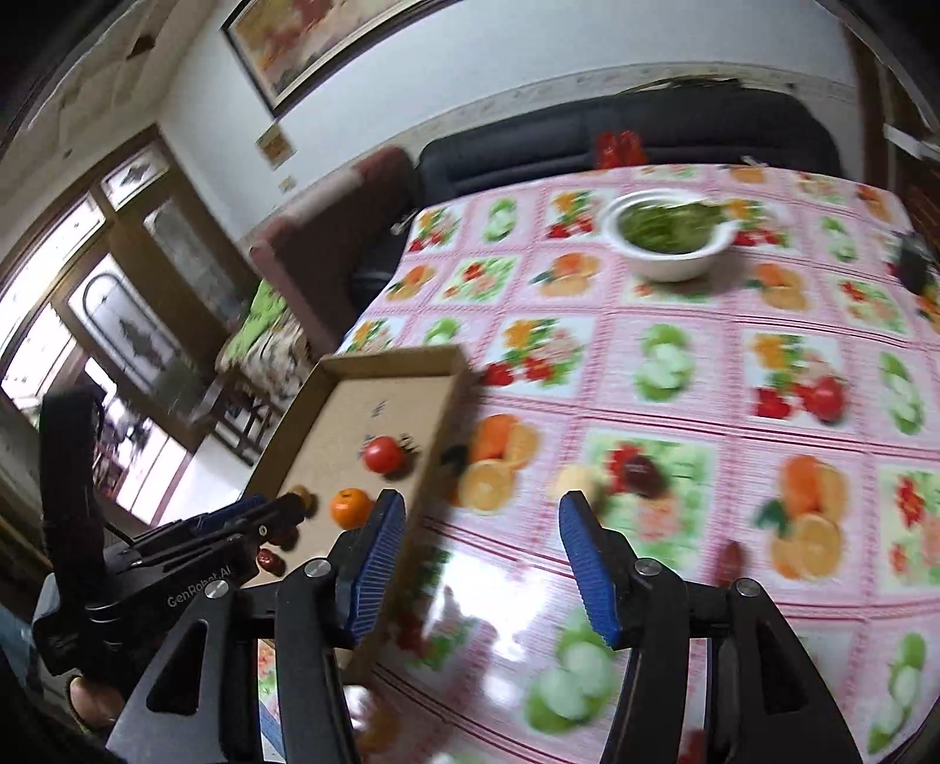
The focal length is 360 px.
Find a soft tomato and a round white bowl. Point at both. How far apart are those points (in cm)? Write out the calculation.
Soft tomato: at (383, 455), depth ≈ 28.9 cm
Round white bowl: at (657, 266), depth ≈ 29.9 cm
Gap in the image plane ≈ 30.4 cm
Depth gap = 29.9 - 28.9 = 1.0 cm
Distance = √(gap in the image plane² + depth gap²) = √(30.4² + 1.0²) = 30.4 cm
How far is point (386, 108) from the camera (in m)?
1.378
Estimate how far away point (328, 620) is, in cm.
6.5
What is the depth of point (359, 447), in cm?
34.0
